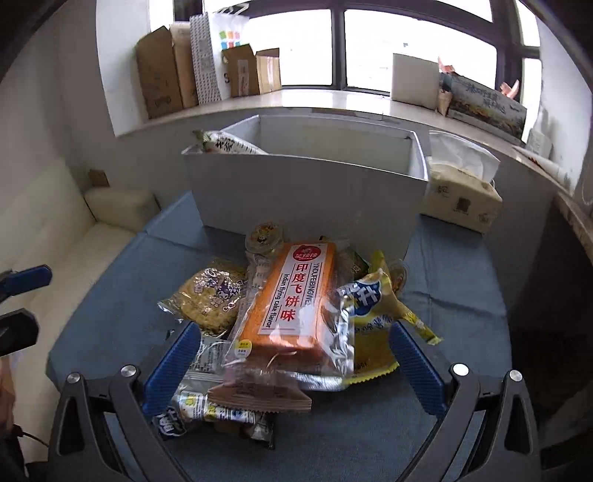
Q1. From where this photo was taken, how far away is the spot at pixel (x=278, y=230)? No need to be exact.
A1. 26 cm

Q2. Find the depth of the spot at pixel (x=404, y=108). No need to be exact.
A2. 46 cm

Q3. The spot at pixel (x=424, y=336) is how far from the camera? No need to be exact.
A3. 16 cm

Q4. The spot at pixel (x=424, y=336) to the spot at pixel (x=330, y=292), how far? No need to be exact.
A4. 10 cm

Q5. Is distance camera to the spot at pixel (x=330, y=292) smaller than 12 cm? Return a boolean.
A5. false

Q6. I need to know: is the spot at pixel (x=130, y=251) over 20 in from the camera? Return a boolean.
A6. false

